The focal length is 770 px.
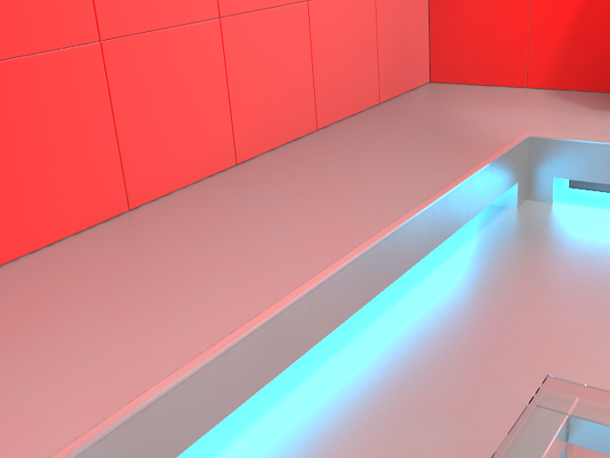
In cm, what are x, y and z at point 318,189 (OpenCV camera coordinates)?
(4, -12, 239)

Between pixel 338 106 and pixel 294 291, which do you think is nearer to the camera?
pixel 294 291

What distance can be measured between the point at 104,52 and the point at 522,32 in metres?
2.06

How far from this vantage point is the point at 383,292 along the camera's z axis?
225 centimetres

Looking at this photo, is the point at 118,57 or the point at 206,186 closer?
the point at 118,57

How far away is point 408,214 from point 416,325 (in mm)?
308

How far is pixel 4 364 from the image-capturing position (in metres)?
1.54

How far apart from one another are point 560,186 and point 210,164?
4.30ft

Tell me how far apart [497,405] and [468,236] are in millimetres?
982

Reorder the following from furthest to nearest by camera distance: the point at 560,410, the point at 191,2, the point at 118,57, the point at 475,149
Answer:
1. the point at 475,149
2. the point at 191,2
3. the point at 118,57
4. the point at 560,410

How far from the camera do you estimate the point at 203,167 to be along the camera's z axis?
2.58m

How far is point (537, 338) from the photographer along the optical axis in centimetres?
194

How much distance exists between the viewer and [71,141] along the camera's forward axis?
84.0 inches

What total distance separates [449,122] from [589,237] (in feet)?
2.61

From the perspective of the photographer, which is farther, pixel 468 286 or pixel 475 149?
pixel 475 149

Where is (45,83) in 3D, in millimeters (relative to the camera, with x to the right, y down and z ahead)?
(-674, -377, 2039)

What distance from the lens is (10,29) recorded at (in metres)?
1.94

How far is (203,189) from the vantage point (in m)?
2.49

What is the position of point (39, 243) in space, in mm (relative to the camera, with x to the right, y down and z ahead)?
(-710, 40, 2100)

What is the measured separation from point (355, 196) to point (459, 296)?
16.9 inches

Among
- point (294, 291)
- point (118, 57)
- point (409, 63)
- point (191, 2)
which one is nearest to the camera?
point (294, 291)

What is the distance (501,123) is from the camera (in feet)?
9.76

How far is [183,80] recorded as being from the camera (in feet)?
8.01
